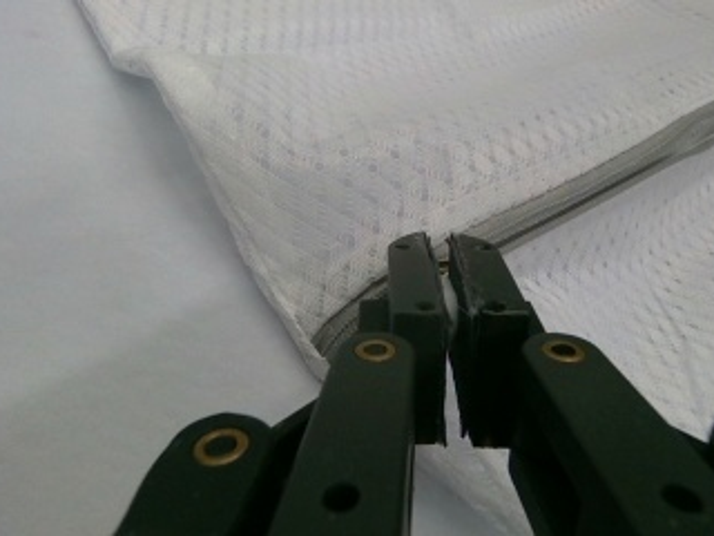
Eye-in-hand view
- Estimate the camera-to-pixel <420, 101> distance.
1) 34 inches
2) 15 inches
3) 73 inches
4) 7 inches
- 4
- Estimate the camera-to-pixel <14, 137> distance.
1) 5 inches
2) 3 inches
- 1
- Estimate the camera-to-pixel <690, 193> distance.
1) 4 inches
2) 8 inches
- 2
